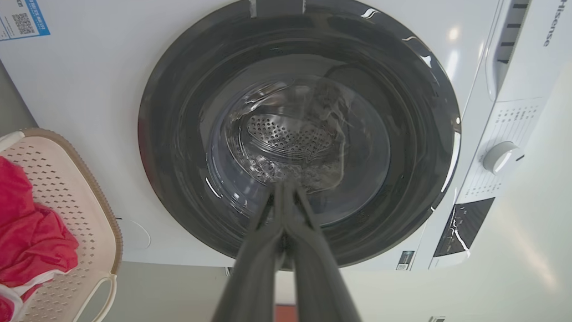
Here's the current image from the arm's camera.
Operator: Compared with pixel (106,223), is pixel (379,92) closer to the camera?
Robot: Yes.
Operator: distance from the basket near (82,200) to pixel (461,210)? Reply in plain English.
Robot: Roughly 0.72 m in a straight line.
Operator: Please determine how far apart pixel (341,185) and pixel (543,108) are. Reply in plain English.
Robot: Straight line: 0.35 m.
Operator: Would you say pixel (461,210) or the basket near (82,200) is farther from the camera? Reply in plain English.
Robot: Farther: pixel (461,210)
Operator: Where along the depth axis is pixel (433,58), counting from the camera? Reply in plain English.
Robot: That's 0.37 m.
